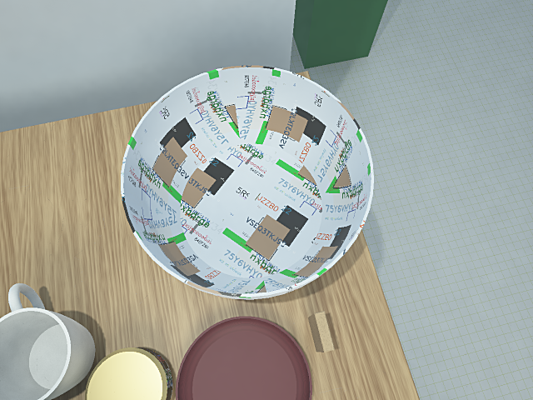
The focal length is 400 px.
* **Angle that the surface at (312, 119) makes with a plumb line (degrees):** 13°
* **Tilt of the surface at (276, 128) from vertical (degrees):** 27°
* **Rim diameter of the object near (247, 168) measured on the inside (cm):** 25.1 cm
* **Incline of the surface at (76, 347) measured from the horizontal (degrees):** 88°
